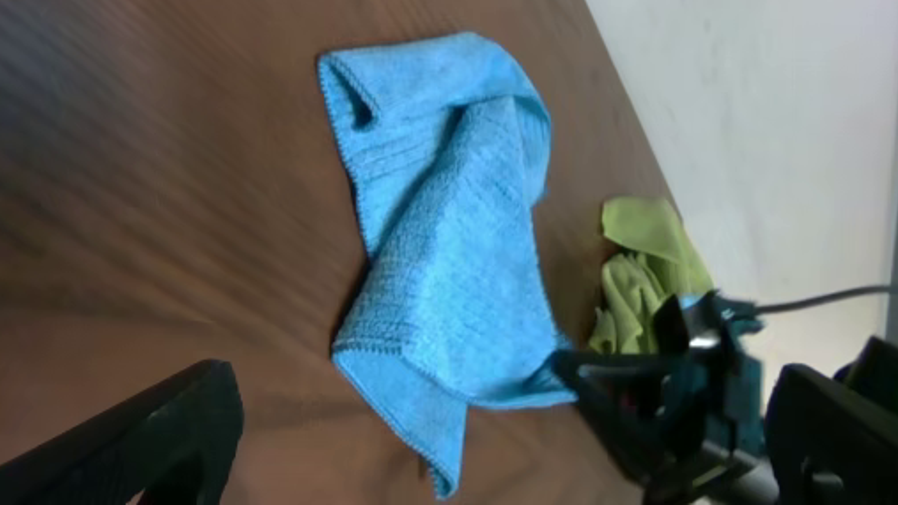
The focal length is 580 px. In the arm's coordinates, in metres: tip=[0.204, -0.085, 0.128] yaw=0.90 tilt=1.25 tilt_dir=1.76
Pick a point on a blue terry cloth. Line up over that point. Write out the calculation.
Blue terry cloth: pixel (449, 337)
Where the gripper would land: (28, 386)
Error right in the image: about 0.163 m
Error up in the image: about 0.026 m
Image right, in the arm's axes = (cos(yaw), sin(yaw)) = (cos(0.90), sin(0.90)) = (0.622, 0.783)
Image up, in the arm's axes = (-sin(yaw), cos(yaw)) = (-0.783, 0.622)
Move = error right * image right + error up * image up = 0.163 * (0.622, 0.783) + 0.026 * (-0.783, 0.622) = (0.081, 0.144) m
Target = tip + move = (0.204, -0.085) + (0.081, 0.144) = (0.285, 0.059) m
Length of the move = sqrt(0.081^2 + 0.144^2) = 0.165 m
Lined up already (within 0.02 m)? 0.165 >= 0.02, so no
